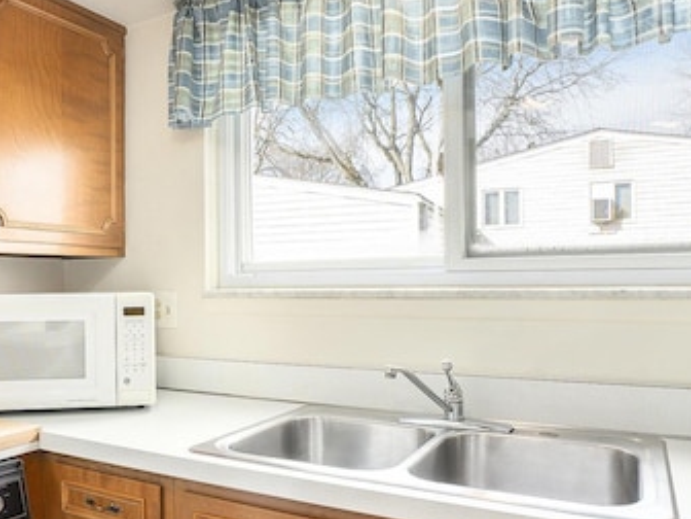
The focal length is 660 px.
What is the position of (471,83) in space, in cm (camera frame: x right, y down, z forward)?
(32, -46, 180)

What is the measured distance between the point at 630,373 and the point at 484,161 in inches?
24.7

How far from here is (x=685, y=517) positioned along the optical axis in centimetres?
101

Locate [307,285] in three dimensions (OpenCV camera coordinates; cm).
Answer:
(-12, 8, 196)

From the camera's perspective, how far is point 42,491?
57.2 inches

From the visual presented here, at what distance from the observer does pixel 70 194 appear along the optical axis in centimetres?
194

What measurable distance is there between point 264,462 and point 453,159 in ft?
3.18

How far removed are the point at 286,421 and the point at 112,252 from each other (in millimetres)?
894

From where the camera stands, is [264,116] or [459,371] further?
[264,116]

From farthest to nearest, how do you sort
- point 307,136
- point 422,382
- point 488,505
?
point 307,136 > point 422,382 > point 488,505

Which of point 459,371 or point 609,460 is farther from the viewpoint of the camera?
point 459,371

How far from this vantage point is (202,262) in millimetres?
2045

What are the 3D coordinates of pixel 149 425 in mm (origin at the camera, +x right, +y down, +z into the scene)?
(-483, 406, 1540)

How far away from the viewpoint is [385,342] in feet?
5.85

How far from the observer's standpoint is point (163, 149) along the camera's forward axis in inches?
83.3

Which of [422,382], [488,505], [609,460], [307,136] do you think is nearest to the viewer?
[488,505]

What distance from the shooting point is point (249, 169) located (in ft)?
6.86

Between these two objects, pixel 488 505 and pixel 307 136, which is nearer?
pixel 488 505

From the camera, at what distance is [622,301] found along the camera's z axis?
1577 mm

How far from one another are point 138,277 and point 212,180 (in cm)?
42

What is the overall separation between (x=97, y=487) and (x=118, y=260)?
3.27 feet

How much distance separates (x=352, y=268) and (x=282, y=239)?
0.26 m

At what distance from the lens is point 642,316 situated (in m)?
1.56
